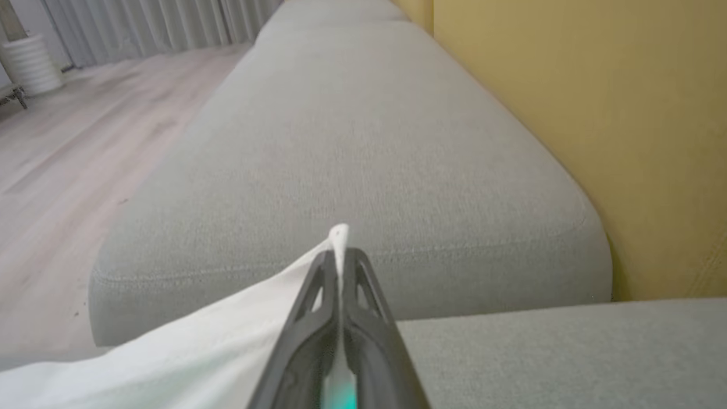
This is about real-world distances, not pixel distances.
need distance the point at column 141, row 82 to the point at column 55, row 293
2.039 m
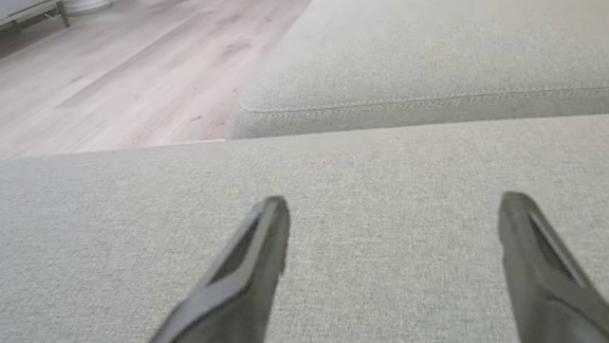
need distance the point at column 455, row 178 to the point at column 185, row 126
1.244 m
